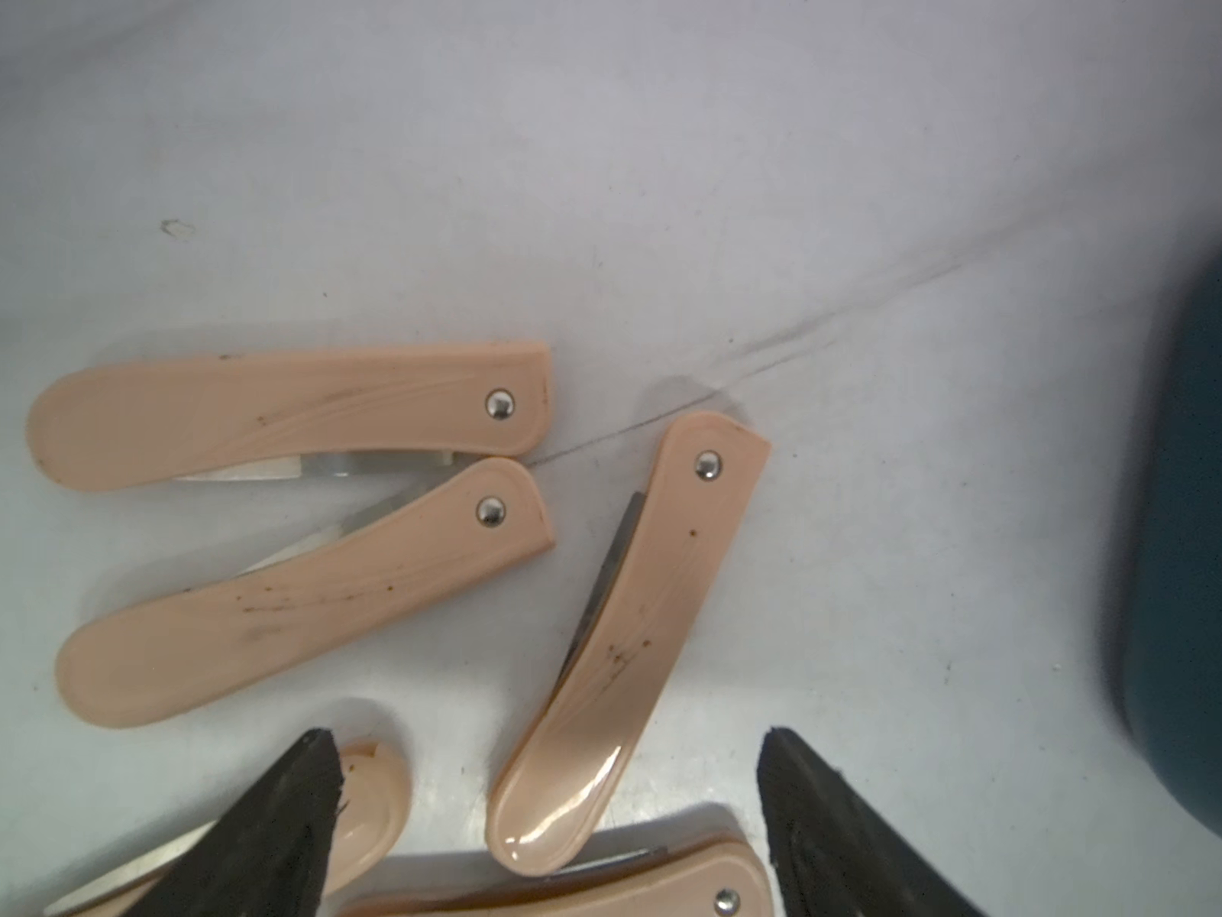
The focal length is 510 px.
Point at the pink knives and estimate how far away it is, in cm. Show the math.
Pixel: (295, 412)
Opposite edges: (26, 433), (552, 391)
Size in pixels = √((552 - 26)² + (433 - 391)²) = 528 px
Physical size ≈ 9.9 cm
Depth = focal length · physical size / size in pixels = 510 · 9.9 / 528 = 9.6 cm
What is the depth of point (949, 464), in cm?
11.7
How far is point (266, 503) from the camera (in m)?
0.106
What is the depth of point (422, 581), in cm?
10.2
